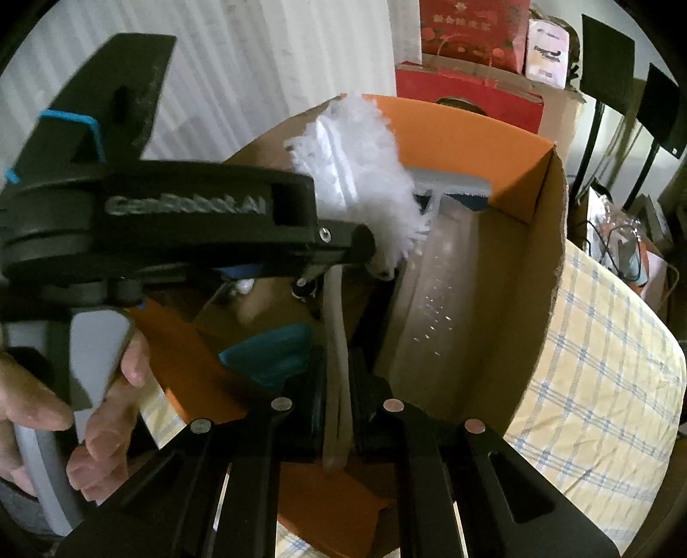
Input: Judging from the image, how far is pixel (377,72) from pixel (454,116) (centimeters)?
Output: 23.8 centimeters
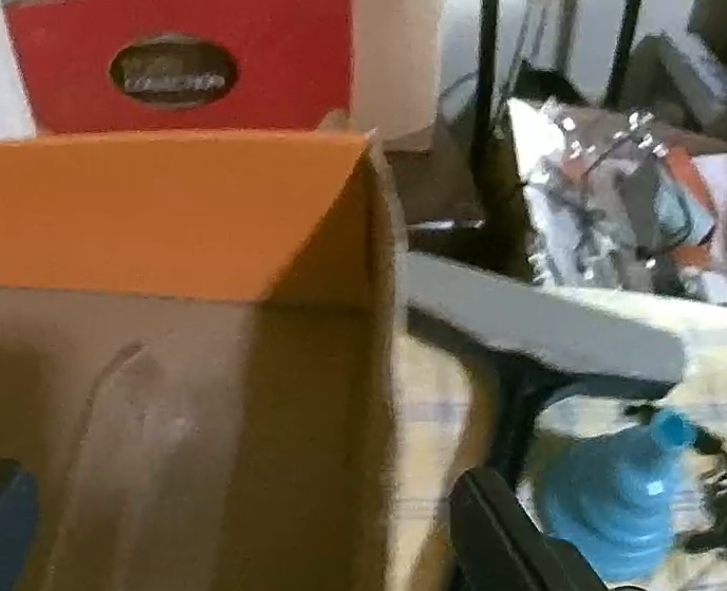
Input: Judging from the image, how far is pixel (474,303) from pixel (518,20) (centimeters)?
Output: 82.8 centimeters
